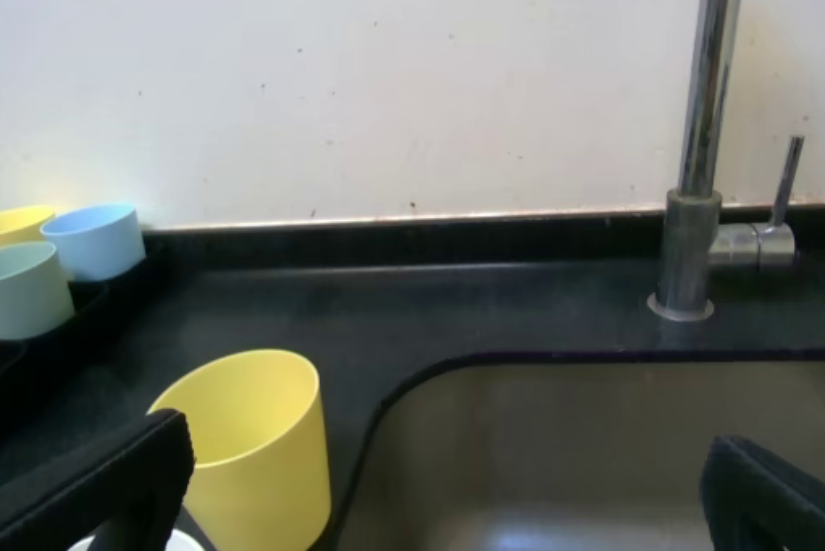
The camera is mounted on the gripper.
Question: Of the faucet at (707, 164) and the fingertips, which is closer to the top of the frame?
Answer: the faucet at (707, 164)

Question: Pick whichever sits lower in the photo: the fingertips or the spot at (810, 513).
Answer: the spot at (810, 513)

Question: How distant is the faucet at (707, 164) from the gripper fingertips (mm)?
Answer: 360

